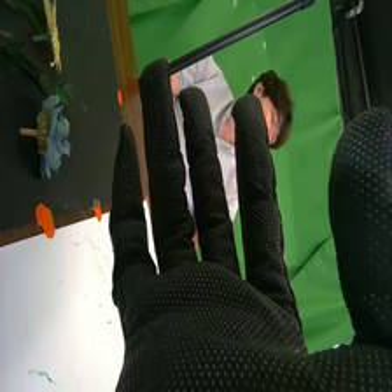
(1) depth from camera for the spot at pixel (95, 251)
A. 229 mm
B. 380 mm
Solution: A.
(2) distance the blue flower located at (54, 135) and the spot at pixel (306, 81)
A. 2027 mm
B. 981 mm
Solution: B.
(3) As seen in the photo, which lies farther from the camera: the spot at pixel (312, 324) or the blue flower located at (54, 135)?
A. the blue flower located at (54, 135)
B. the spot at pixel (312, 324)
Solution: B.
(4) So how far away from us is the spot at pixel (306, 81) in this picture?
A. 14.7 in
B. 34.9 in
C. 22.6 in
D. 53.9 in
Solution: B.
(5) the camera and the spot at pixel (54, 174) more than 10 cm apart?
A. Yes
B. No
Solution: A.
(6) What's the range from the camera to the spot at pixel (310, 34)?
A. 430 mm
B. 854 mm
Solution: B.
